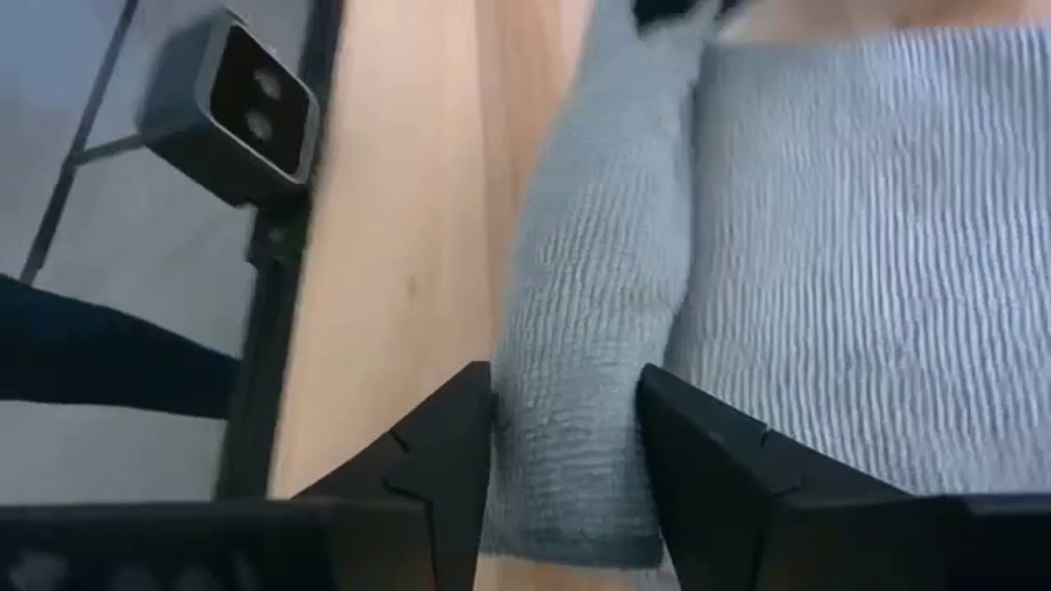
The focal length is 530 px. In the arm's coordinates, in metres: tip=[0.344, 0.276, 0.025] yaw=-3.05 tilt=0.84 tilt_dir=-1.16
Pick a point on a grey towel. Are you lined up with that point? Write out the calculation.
Grey towel: at (575, 330)
Spot straight below the gripper: (577, 387)
Offset right in the image ~ 0.004 m
Offset up in the image ~ 0.007 m
Image right, in the arm's axes = (cos(yaw), sin(yaw)) = (cos(-3.05), sin(-3.05)) = (-0.996, -0.091)
Image up, in the arm's axes = (-sin(yaw), cos(yaw)) = (0.091, -0.996)
Move = offset right * image right + offset up * image up = 0.004 * (-0.996, -0.091) + 0.007 * (0.091, -0.996) = (-0.003, -0.007) m
New position = tip + move = (0.344, 0.276) + (-0.003, -0.007) = (0.341, 0.269) m
Distance to move = sqrt((-0.003)**2 + (-0.007)**2) = 0.008 m
Lined up (within 0.02 m)? 0.008 < 0.02, so yes
